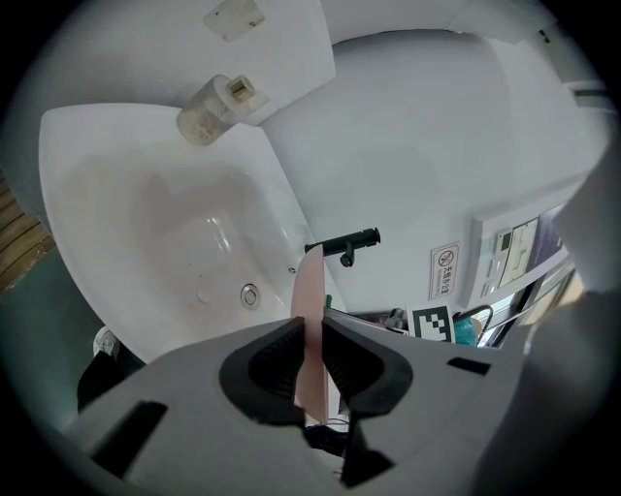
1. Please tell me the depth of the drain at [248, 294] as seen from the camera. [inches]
around 12.6 inches
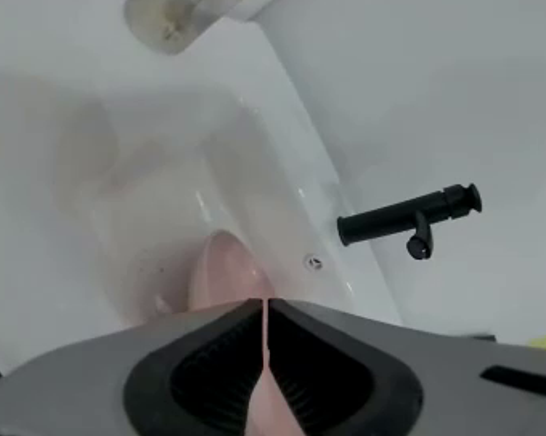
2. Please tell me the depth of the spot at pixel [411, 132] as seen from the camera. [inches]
around 13.2 inches
